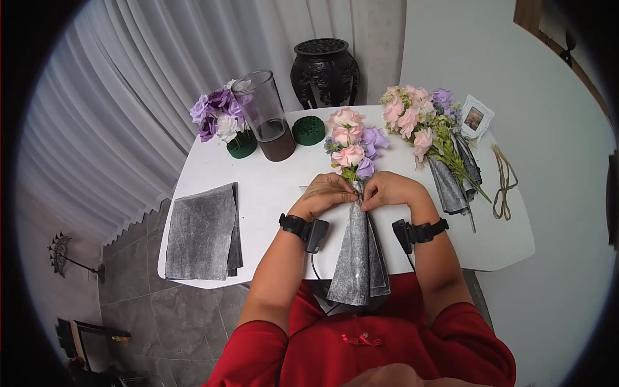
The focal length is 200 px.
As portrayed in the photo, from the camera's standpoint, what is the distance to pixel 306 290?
600 millimetres

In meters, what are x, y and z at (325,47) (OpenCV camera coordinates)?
(0.033, -0.767, 0.785)

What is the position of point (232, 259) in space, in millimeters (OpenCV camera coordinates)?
(-210, 145, 436)

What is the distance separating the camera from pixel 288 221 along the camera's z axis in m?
0.394

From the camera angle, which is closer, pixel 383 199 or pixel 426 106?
pixel 383 199

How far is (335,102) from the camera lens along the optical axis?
954mm

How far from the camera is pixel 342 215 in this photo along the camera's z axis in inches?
17.65

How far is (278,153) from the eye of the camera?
54.2 centimetres

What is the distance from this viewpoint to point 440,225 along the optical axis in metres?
0.322

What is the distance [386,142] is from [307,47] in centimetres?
74.4

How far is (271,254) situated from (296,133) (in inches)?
14.03

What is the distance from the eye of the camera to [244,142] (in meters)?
0.559

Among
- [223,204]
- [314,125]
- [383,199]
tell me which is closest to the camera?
[383,199]

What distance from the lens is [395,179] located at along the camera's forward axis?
34.5 centimetres

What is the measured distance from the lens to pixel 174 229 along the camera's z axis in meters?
0.498

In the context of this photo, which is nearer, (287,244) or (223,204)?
(287,244)

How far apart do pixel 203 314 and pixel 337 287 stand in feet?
4.077

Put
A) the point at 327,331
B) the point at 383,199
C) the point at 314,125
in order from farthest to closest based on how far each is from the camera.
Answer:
the point at 314,125
the point at 383,199
the point at 327,331

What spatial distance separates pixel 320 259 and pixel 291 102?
1.042 m

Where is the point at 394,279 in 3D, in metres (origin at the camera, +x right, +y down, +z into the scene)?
(0.308, 0.322, 0.718)

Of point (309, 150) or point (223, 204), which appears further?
point (309, 150)

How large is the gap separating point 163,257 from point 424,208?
0.712 metres

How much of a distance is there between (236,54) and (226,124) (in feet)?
2.631
